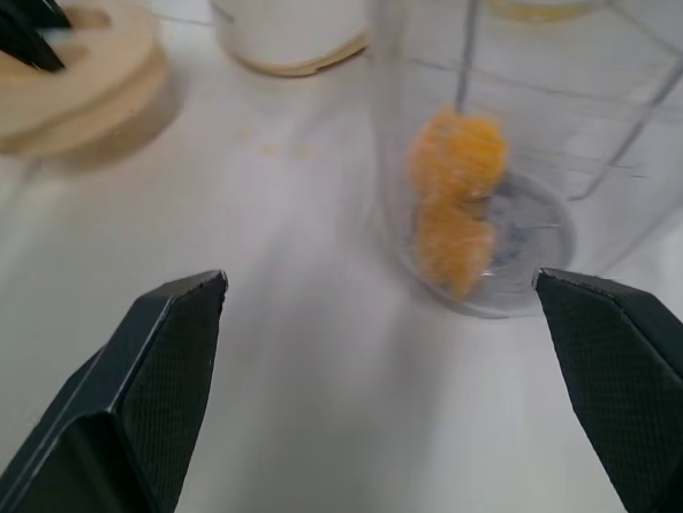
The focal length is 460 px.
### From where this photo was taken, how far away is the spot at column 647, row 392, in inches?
Around 2.6 in

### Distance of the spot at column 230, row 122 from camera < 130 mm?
No

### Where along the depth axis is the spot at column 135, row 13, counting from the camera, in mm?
Around 258 mm

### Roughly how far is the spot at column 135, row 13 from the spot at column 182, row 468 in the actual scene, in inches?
Around 10.7 in

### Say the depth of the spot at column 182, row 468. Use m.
Around 0.072 m

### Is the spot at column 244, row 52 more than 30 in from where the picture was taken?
No

